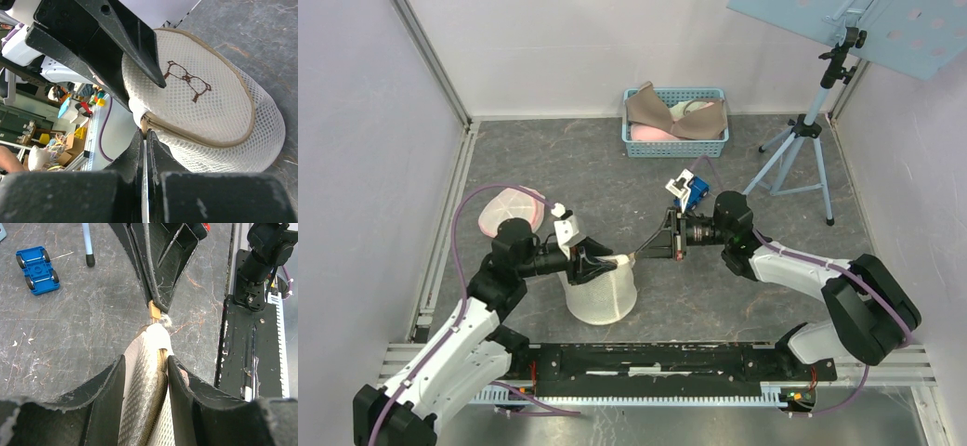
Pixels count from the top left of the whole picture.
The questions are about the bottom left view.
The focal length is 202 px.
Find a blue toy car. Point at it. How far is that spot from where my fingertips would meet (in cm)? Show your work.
Where the fingertips would meet: at (146, 360), depth: about 14.9 cm
Blue toy car: at (38, 270), depth: about 40.1 cm
Forward = object depth - fingertip depth = 40.1 - 14.9 = 25.2 cm
Right of the fingertips: about -22.0 cm
Down from the fingertips: about -14.8 cm
Straight-line distance = sqrt(forward^2 + right^2 + down^2) = sqrt(25.2^2 + (-22.0)^2 + (-14.8)^2) = 36.6 cm
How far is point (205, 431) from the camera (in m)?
0.053
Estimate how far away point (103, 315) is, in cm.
39.5
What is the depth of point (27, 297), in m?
0.394
